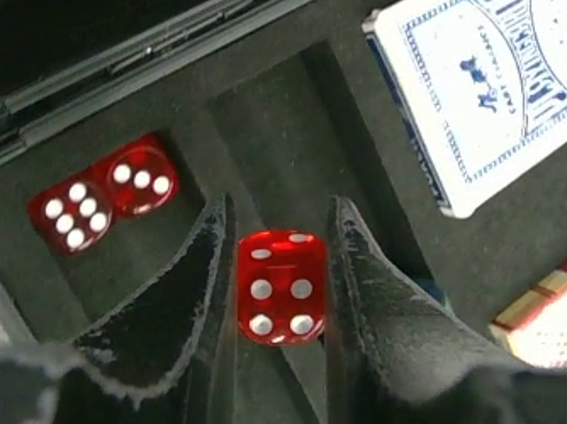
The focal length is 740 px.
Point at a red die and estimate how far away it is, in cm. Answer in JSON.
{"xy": [280, 268], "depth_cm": 11.7}
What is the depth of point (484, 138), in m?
0.222
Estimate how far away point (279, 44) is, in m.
0.198
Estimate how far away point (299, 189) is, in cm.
22.1
